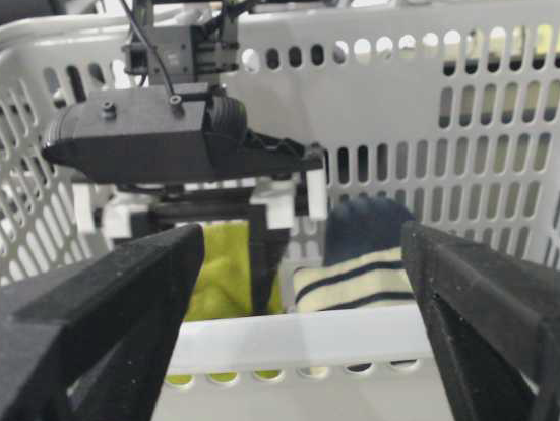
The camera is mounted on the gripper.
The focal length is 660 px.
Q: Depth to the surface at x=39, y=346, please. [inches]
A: Roughly 3.2 inches.
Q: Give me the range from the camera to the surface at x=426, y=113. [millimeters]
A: Close to 476 millimeters.
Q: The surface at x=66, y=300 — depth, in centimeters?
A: Approximately 9.6 centimeters.
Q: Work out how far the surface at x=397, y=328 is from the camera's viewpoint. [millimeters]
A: It's roughly 225 millimeters from the lens.
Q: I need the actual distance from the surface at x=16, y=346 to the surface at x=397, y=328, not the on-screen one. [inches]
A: The distance is about 6.4 inches.
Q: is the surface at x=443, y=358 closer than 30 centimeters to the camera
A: Yes
